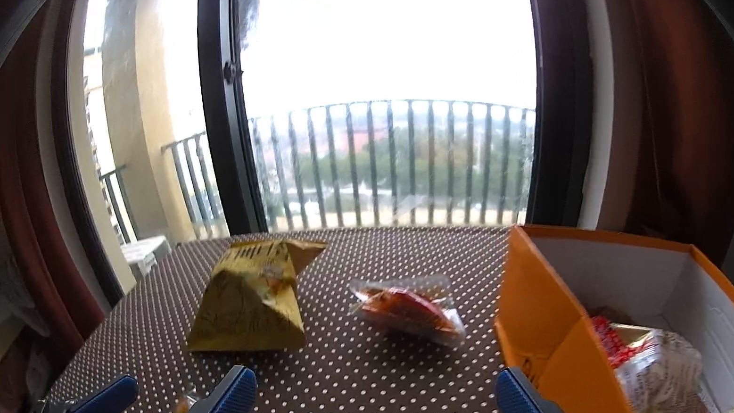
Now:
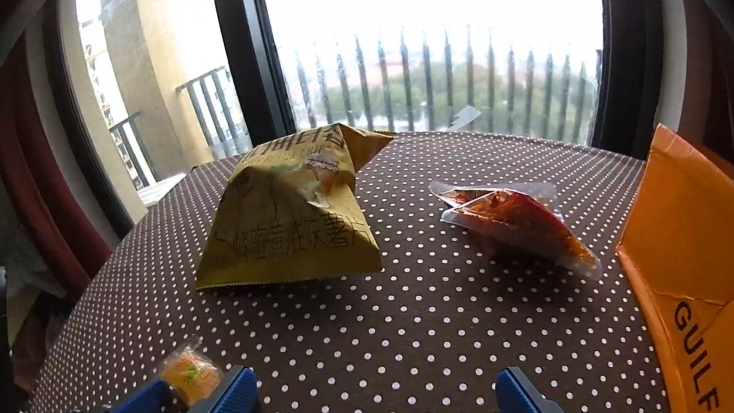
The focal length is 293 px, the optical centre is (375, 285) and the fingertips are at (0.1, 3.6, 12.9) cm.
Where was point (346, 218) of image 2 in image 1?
[285, 312]
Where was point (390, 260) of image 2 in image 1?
[316, 338]
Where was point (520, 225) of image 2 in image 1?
[400, 314]
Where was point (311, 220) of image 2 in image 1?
[264, 312]
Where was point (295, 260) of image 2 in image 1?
[254, 337]
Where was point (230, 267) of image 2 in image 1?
[212, 338]
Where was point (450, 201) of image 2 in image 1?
[362, 295]
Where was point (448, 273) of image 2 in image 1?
[352, 347]
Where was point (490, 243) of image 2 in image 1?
[382, 326]
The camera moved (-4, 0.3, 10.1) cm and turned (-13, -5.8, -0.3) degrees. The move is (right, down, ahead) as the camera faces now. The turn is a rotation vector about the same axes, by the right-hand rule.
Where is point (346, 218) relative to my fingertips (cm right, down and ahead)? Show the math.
In image 1: (285, 312)
Lens distortion: too large to triangulate
Estimated depth ≈ 17.0 cm
Right of the camera = (x - centre x) · depth / focal length = (346 - 375) · 17.0 / 293 = -1.7 cm
Down from the camera = (y - centre y) · depth / focal length = (218 - 285) · 17.0 / 293 = -3.9 cm
Offset = (right, down, depth) - fingertips = (-1.7, -3.9, 17.0) - (0.1, 3.6, 12.9) = (-1.8, -7.5, 4.1) cm
Between the fingers? no
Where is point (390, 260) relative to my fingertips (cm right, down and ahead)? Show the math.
In image 1: (316, 338)
Lens distortion: small
Without the rotation = (316, 338) rotated by (13, 5.8, 0.3) degrees = (347, 270)
Shift in x = 347 - 390 = -43 px
Pixels from centre = 347 - 375 = -28 px
Depth = (focal length · move right - pixels from centre · move ahead) / shift = (293 · (-4) - (-28) · 10.1) / (-43) = (-1172 - (-282.8)) / (-43) = -889.2 / (-43) = 20.7 cm
Right of the camera = (x - centre x) · depth / focal length = (390 - 375) · 20.7 / 293 = 1.1 cm
Down from the camera = (y - centre y) · depth / focal length = (260 - 285) · 20.7 / 293 = -1.8 cm
Offset = (right, down, depth) - fingertips = (1.1, -1.8, 20.7) - (0.1, 3.6, 12.9) = (1.0, -5.4, 7.8) cm
Between the fingers? no
